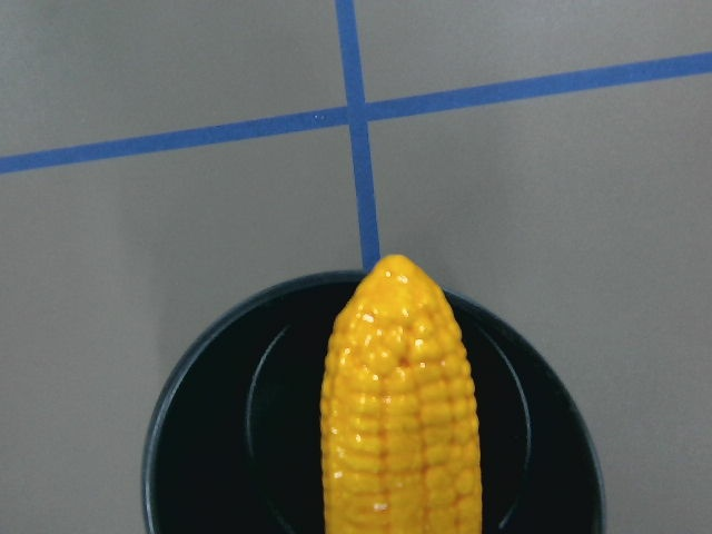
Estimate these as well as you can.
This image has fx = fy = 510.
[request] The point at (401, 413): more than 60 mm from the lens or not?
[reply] Yes.
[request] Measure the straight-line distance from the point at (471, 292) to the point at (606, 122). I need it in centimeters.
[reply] 10.9 cm.
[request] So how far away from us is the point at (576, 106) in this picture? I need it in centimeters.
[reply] 26.0 cm.
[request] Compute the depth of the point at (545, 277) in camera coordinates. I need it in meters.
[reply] 0.264 m.
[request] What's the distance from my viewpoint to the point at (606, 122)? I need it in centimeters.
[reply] 25.8 cm.
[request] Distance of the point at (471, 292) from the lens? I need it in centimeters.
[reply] 27.0 cm.
